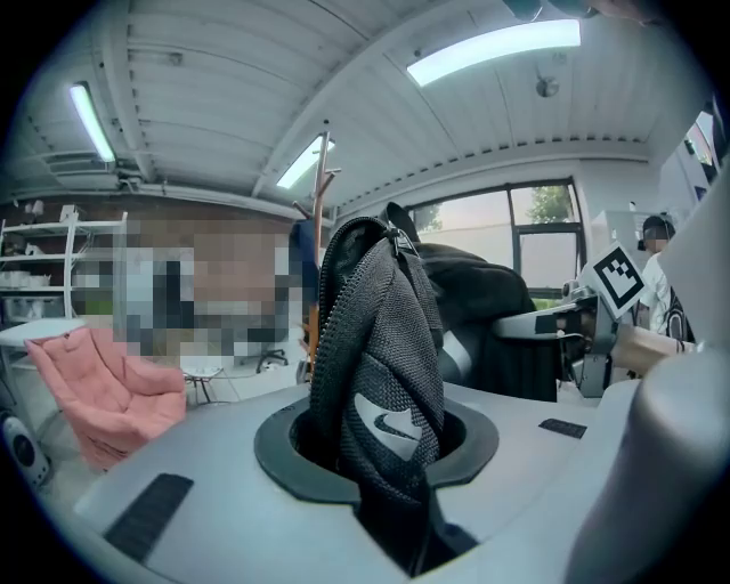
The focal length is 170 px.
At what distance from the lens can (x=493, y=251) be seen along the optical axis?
209.4cm

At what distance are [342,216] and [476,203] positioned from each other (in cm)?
267.6

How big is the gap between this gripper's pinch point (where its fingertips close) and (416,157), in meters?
2.771

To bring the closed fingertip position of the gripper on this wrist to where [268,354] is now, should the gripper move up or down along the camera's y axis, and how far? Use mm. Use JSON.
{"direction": "down", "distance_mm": 808}

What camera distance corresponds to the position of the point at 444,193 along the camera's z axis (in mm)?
2380

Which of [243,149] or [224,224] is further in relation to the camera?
[224,224]

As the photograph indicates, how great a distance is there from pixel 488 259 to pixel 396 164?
6.287 ft

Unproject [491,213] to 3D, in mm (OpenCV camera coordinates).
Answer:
(1758, -1121, 2058)

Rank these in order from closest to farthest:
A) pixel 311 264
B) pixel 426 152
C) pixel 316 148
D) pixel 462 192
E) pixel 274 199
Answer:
pixel 311 264 → pixel 316 148 → pixel 426 152 → pixel 462 192 → pixel 274 199

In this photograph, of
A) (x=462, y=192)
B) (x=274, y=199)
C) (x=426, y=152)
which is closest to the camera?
(x=426, y=152)

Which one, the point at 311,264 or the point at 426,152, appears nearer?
the point at 311,264

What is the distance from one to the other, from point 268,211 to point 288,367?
2.844 metres

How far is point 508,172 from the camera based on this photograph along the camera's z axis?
1.565 meters

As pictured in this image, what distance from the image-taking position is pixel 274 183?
8.142 feet

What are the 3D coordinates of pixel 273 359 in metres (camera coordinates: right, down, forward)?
(-1.316, 0.944, 2.116)

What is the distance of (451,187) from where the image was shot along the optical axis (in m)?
2.197

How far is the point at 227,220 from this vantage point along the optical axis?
2.477 m

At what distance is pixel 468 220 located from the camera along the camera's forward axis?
7.587 ft

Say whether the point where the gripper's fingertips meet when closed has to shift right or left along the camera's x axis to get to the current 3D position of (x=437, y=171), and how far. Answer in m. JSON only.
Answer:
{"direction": "right", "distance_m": 1.003}

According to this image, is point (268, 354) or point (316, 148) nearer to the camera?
point (316, 148)

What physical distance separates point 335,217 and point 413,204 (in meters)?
1.759

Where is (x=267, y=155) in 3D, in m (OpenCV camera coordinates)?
(-1.396, -1.881, 1.816)

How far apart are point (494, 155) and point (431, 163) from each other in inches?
34.41

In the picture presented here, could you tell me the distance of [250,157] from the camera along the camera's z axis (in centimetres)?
178.1

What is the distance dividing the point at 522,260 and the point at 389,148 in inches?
89.49

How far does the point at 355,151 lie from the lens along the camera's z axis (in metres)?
1.920

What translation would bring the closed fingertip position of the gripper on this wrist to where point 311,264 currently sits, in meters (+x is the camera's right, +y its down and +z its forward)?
(-0.184, -0.139, 0.407)
